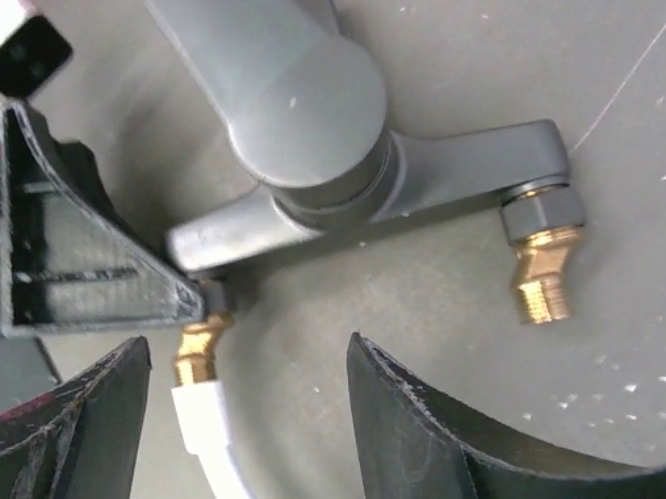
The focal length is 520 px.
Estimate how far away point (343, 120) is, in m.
0.15
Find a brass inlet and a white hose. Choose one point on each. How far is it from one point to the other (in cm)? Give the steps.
Brass inlet: pixel (193, 361), depth ~ 22.5 cm
White hose: pixel (200, 403), depth ~ 22.2 cm
Offset across the image ~ 1.8 cm
Depth offset = 22.5 - 22.2 = 0.3 cm
Total distance = sqrt(offset across the image**2 + depth offset**2) = sqrt(1.8**2 + 0.3**2) = 1.8 cm
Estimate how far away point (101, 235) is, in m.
0.22
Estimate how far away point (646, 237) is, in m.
0.20
